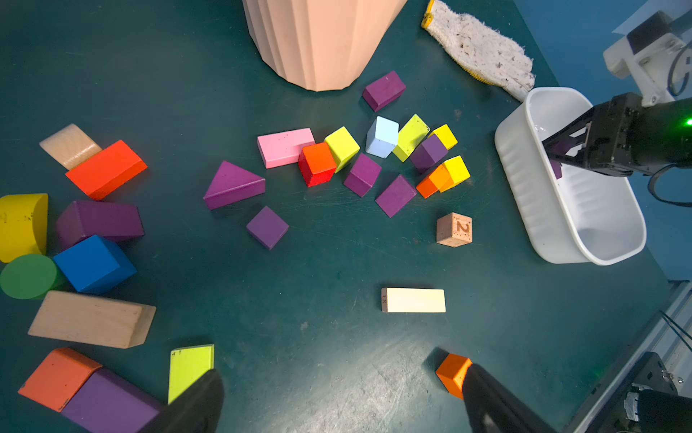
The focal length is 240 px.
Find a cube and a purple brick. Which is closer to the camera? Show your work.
Cube: pixel (94, 265), depth ≈ 17.9 cm
Purple brick: pixel (387, 87), depth ≈ 32.1 cm
Comparison: 17.9 < 32.1
Closer: cube
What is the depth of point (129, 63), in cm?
24.5
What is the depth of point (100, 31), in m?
0.24
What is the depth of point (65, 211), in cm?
18.9
